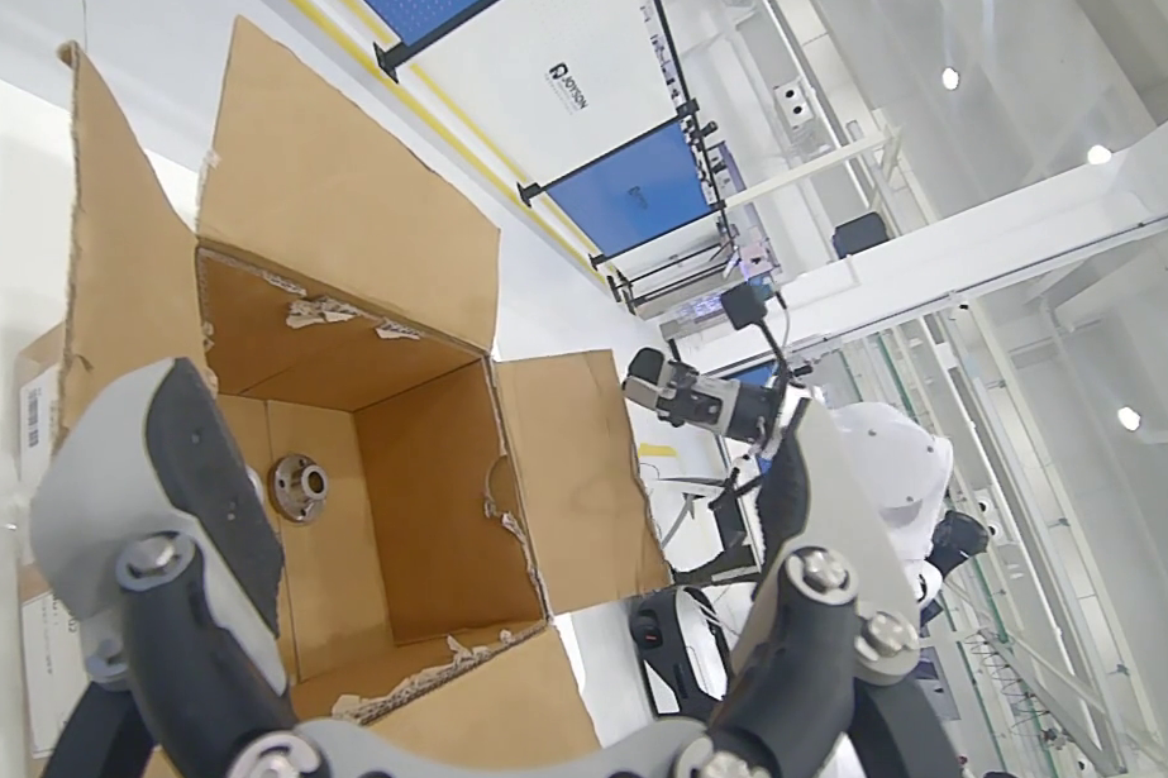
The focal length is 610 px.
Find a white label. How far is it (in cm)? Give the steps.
Pixel: (36, 402)
Opposite edges: (31, 491), (39, 375)
Size in pixels = sqrt((39 - 31)**2 + (491 - 375)**2) = 116 px
Real size ~ 6.7 cm
Depth = focal length * real size / size in pixels = 610 * 6.7 / 116 = 35.2 cm
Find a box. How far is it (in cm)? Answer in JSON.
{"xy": [333, 286], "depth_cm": 37.0}
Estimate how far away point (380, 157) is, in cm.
41.3
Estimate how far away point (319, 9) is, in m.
2.119
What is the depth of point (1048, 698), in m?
6.205
